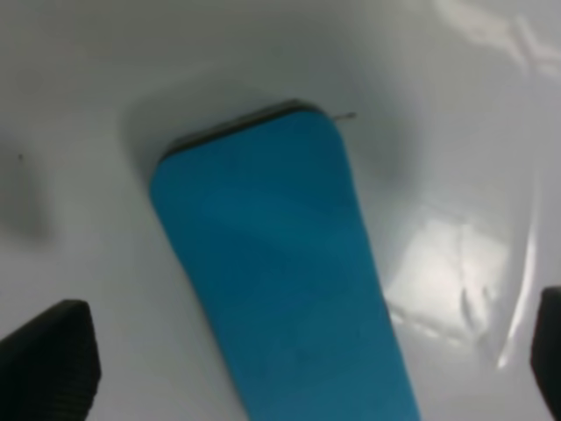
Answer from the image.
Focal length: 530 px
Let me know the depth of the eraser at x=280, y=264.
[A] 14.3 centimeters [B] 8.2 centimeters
A
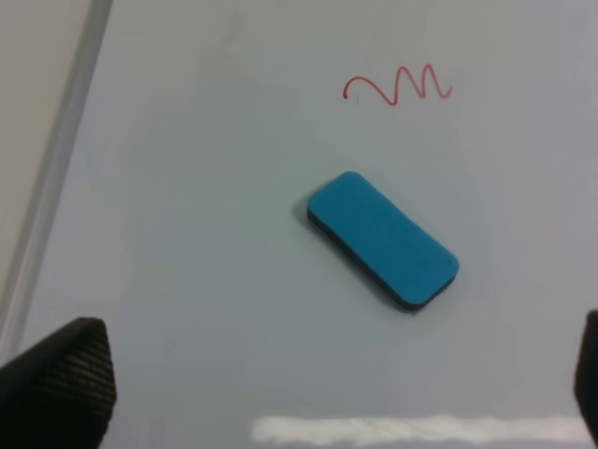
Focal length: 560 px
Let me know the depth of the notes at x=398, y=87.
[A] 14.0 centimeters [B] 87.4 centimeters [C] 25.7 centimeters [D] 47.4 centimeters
D
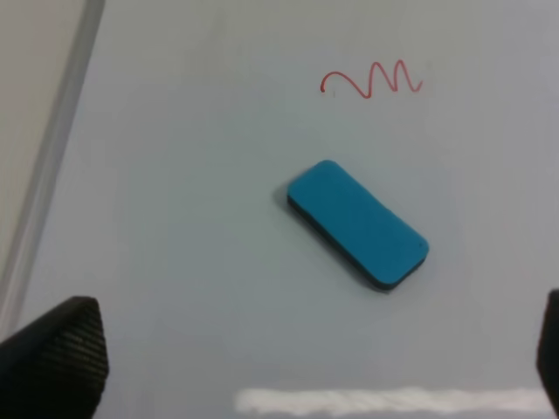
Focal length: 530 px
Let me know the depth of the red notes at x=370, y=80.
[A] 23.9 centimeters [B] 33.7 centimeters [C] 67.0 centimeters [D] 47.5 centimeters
D
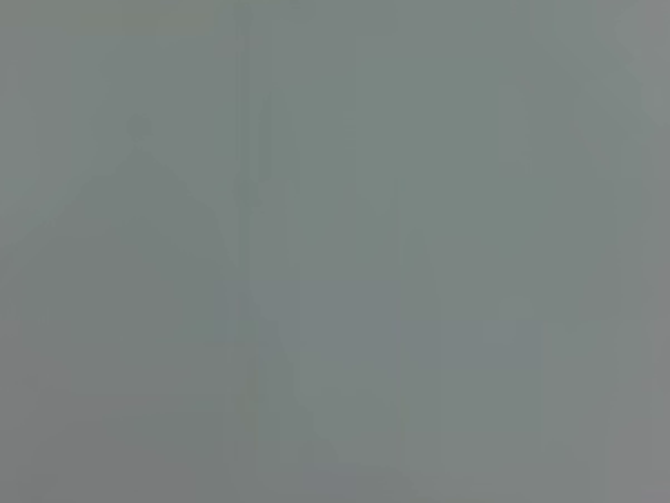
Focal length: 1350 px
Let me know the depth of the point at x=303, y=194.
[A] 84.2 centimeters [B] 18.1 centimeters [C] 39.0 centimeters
C
